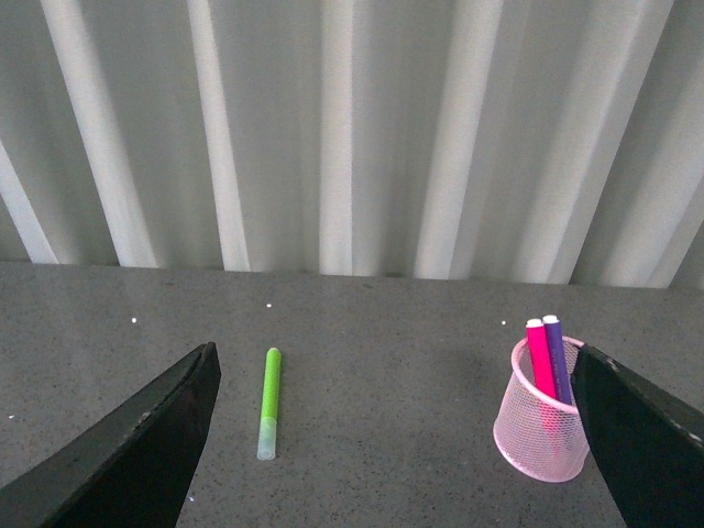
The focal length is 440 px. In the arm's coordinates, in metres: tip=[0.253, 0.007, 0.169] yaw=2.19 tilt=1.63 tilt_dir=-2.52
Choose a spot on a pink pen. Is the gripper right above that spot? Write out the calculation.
Pink pen: at (536, 336)
Going straight down, the gripper lands: below the picture
Offset right in the picture ~ 0.145 m
Offset up in the picture ~ 0.212 m
Picture right, in the arm's axes = (cos(yaw), sin(yaw)) = (cos(2.19), sin(2.19)) = (-0.580, 0.814)
Picture up, in the arm's axes = (-sin(yaw), cos(yaw)) = (-0.814, -0.580)
Move = offset right * picture right + offset up * picture up = 0.145 * (-0.580, 0.814) + 0.212 * (-0.814, -0.580) = (-0.257, -0.005) m
New position = tip + move = (0.253, 0.007) + (-0.257, -0.005) = (-0.004, 0.002) m
Distance to move = sqrt((-0.257)**2 + (-0.005)**2) = 0.257 m
Lined up (within 0.02 m)? 0.257 >= 0.02, so no
